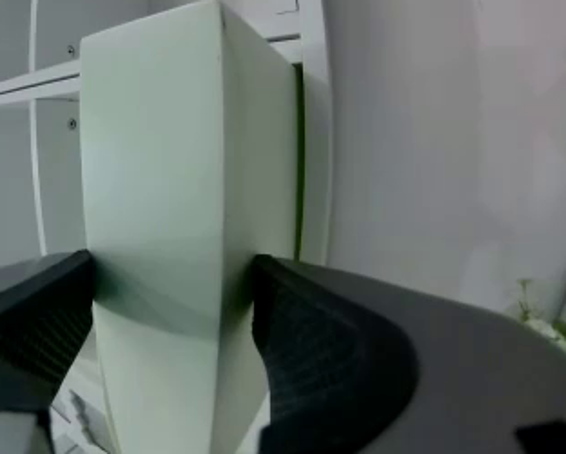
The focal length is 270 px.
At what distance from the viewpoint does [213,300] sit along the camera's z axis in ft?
0.274

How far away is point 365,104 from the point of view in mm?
367

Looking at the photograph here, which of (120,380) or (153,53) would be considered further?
(120,380)

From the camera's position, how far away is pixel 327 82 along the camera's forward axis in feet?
0.503

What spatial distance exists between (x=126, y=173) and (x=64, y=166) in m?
0.305

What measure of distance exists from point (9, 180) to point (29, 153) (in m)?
0.079

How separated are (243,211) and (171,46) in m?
0.055

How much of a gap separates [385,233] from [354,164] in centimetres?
10.7

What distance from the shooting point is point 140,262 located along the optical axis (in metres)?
0.081

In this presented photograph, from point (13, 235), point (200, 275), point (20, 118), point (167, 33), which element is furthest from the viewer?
point (13, 235)

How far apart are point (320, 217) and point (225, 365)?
0.107 meters

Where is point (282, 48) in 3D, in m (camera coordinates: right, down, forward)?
(0.006, -0.105, 0.148)

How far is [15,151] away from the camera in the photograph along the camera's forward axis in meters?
0.383

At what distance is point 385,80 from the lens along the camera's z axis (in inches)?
13.79

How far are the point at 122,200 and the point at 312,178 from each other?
0.122m

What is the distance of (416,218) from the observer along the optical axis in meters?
0.410

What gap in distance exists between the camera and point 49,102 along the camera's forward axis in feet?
0.729

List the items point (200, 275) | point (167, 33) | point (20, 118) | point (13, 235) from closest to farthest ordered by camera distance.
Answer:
point (167, 33), point (200, 275), point (20, 118), point (13, 235)

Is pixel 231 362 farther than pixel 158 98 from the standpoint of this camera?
Yes

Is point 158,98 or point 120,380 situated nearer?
point 158,98

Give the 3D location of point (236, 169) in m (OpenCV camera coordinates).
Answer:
(-0.013, -0.016, 0.078)

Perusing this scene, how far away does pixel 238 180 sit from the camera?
0.266 ft

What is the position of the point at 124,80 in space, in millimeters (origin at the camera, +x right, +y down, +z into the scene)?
(-44, -41, 62)
